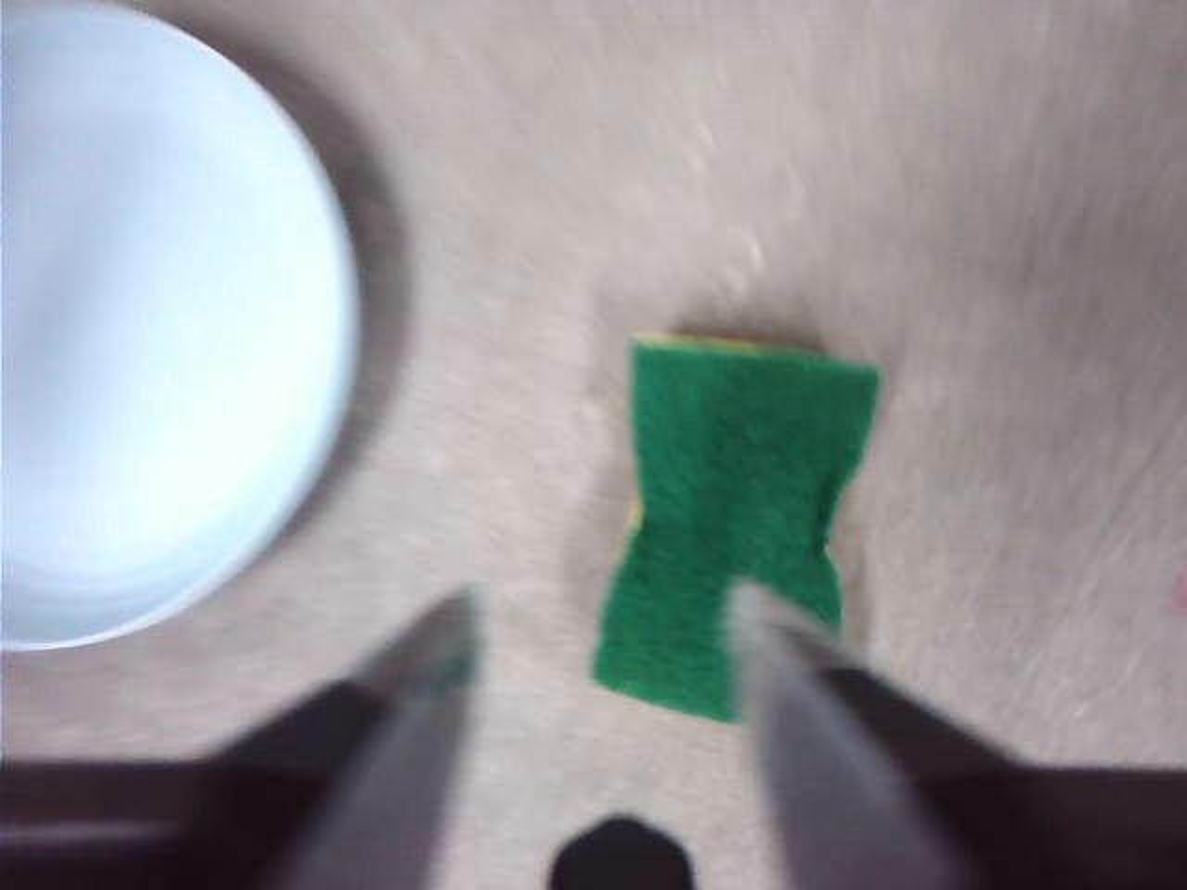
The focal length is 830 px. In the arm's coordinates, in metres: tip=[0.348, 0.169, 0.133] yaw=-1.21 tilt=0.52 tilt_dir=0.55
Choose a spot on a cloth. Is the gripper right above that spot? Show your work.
Cloth: pixel (740, 529)
Spot straight below the gripper: (640, 585)
Gap right in the picture ≈ 0.027 m
Gap up in the picture ≈ 0.015 m
Picture right, in the arm's axes = (cos(yaw), sin(yaw)) = (cos(-1.21), sin(-1.21)) = (0.353, -0.936)
Picture up, in the arm's axes = (-sin(yaw), cos(yaw)) = (0.936, 0.353)
Move = gap right × picture right + gap up × picture up = 0.027 × (0.353, -0.936) + 0.015 × (0.936, 0.353) = (0.024, -0.020) m
Target = tip + move = (0.348, 0.169) + (0.024, -0.020) = (0.372, 0.149) m
Distance to move = √(0.024² + (-0.020)²) = 0.031 m
Lined up (within 0.02 m)? 0.031 ≥ 0.02, so no
